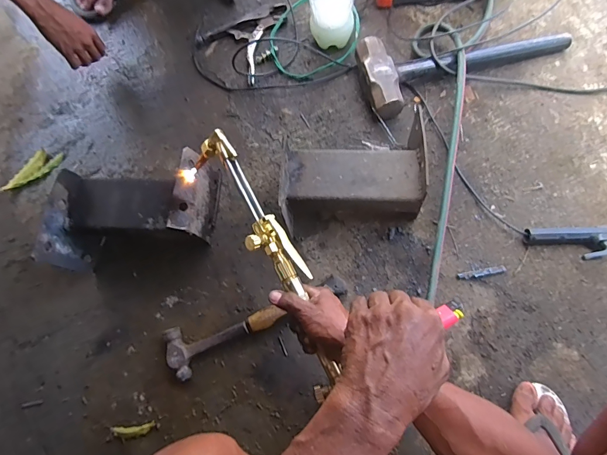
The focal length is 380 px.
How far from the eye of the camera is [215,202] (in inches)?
29.59

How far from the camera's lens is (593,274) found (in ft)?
2.03

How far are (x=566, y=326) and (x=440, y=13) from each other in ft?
2.28

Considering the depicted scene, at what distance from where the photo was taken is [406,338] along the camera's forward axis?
29.0 centimetres

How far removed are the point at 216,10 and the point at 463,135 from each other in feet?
2.07

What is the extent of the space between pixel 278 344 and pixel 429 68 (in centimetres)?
61.2

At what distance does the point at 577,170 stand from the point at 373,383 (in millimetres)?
663

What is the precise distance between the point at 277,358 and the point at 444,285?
12.65 inches

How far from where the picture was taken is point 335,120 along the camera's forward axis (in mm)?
789

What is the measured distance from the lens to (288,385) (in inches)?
25.42

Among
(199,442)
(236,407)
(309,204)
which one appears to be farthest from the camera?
(309,204)

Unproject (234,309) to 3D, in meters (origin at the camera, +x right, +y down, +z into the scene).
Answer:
(-0.123, 0.150, 0.699)

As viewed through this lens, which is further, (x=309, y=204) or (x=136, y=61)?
(x=136, y=61)

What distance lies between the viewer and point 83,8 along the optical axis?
918 millimetres

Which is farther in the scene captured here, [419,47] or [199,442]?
[419,47]

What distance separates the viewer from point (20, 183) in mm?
826

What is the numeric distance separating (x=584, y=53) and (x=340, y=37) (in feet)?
1.70

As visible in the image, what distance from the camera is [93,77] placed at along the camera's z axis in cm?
89.4

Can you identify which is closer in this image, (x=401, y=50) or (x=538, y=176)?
(x=538, y=176)

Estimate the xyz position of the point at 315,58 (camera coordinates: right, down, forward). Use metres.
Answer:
(0.029, -0.366, 0.832)

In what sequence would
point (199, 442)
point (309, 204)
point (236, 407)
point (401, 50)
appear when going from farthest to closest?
point (401, 50) > point (309, 204) > point (236, 407) > point (199, 442)

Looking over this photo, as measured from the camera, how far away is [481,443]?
0.36m

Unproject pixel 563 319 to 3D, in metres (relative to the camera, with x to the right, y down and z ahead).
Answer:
(0.436, 0.155, 0.601)
